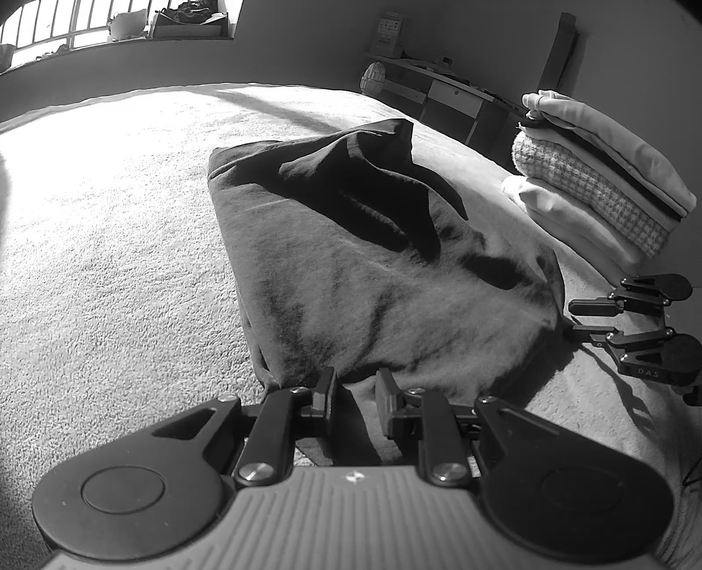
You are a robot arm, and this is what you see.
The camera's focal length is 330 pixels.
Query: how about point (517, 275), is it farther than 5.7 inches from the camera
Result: Yes.
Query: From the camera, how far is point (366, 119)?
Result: 25.8 inches.
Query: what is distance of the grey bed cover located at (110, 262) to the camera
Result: 6.7 inches.
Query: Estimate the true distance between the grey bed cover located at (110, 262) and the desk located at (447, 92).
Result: 60.5 inches.
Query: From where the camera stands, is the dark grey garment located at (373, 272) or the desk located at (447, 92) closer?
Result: The dark grey garment.
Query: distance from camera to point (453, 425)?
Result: 3.1 inches.
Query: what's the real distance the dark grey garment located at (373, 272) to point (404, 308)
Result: 1.1 inches.
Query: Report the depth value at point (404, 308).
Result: 7.3 inches.
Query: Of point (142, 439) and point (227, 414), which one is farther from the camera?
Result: Point (227, 414).
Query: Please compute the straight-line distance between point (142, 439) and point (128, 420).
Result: 3.0 inches.
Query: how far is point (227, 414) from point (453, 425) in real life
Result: 2.4 inches.
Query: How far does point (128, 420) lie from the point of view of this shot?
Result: 4.5 inches.
